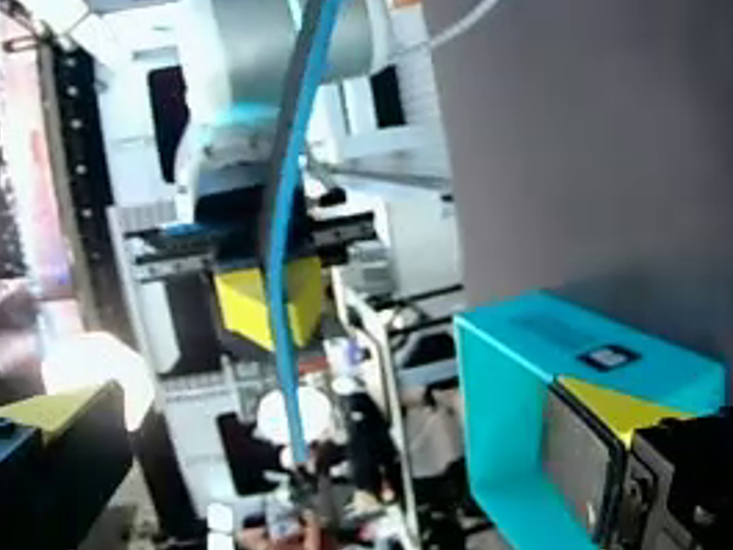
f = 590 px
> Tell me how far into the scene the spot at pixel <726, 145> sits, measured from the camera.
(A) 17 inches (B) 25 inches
(A)
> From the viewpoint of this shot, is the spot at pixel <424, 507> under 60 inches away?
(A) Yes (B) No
(B)
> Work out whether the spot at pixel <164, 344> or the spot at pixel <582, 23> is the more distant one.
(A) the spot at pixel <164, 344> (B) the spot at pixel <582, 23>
(A)
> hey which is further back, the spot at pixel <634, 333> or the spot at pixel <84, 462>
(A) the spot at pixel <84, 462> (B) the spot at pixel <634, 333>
(B)
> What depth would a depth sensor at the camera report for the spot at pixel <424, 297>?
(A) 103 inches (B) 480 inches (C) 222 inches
(A)
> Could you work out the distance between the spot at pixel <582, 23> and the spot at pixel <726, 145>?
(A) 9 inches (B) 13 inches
(A)
